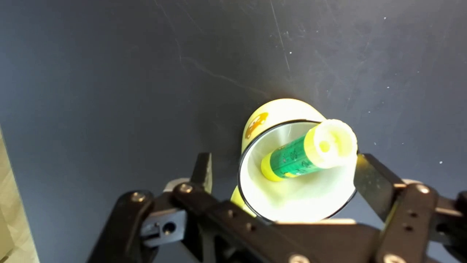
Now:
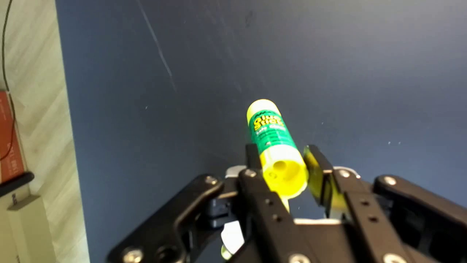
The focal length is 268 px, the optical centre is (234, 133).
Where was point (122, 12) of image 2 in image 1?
out of view
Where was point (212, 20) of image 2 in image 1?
out of view
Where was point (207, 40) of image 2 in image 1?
out of view
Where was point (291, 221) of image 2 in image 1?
on the gripper
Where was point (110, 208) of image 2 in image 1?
[56, 169]
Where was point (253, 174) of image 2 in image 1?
on the gripper
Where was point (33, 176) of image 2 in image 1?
out of view
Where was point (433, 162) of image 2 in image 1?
out of view
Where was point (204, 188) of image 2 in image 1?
on the gripper
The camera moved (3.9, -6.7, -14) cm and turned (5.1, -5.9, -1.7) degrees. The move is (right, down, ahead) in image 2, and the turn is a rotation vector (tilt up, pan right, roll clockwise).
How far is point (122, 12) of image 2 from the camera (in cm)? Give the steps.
In image 1: out of view, so can't triangulate
Depth ≈ 38.0 cm
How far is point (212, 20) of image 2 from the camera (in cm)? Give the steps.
In image 1: out of view, so can't triangulate
Depth ≈ 36.5 cm
